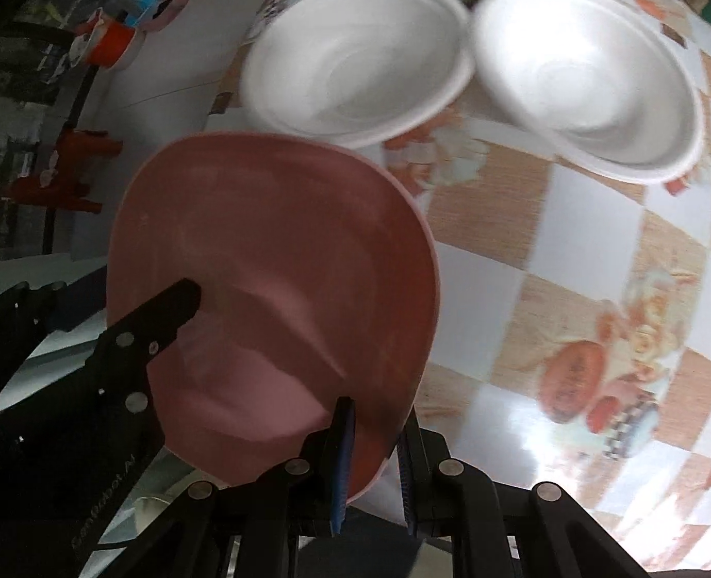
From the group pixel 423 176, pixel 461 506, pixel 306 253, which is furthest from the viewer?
pixel 423 176

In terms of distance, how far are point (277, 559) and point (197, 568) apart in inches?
0.76

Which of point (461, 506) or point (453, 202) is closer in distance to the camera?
point (461, 506)

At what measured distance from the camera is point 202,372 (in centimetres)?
14.8

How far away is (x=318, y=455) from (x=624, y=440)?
20.0 centimetres

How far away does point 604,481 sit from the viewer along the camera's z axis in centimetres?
13.8

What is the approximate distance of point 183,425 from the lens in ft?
0.456

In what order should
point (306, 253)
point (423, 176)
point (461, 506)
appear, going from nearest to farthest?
1. point (461, 506)
2. point (306, 253)
3. point (423, 176)

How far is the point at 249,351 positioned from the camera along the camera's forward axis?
0.474 feet

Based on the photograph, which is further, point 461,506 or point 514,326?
point 514,326

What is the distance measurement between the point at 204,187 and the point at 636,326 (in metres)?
0.240

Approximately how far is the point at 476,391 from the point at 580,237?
0.112 m

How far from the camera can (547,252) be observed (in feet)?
0.504

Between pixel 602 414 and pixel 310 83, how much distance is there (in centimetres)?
28.9

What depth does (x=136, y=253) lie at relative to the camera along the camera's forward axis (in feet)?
0.425

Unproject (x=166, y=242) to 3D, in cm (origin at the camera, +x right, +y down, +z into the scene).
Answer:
(-9.3, -2.5, 13.6)

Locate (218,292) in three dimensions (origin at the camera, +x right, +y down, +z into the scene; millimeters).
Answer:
(-66, 1, 144)

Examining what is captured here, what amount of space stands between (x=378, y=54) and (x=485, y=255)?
0.152m

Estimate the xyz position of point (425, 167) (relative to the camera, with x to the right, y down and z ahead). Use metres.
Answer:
(0.040, -0.074, 0.177)

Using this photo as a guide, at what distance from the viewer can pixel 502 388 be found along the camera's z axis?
0.553ft

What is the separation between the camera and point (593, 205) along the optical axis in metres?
0.139

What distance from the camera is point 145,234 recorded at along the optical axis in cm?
12.8

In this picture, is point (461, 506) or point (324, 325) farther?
point (324, 325)
